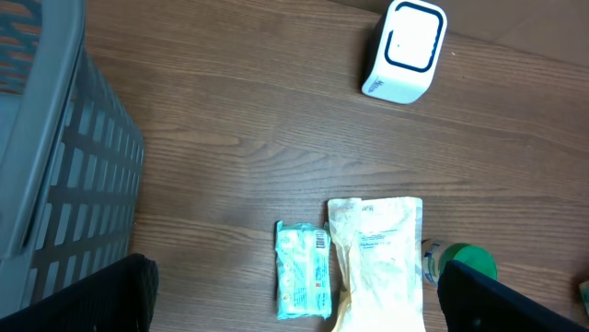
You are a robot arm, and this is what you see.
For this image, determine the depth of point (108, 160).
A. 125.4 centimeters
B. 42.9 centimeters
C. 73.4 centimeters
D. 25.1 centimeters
D.

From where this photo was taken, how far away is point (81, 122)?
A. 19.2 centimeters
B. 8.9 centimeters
A.

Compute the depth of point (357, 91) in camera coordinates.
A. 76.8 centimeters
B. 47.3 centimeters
B.

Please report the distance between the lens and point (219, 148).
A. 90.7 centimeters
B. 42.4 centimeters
B.

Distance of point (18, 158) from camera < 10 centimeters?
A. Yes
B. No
B.

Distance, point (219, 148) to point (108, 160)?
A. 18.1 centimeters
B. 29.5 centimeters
A.

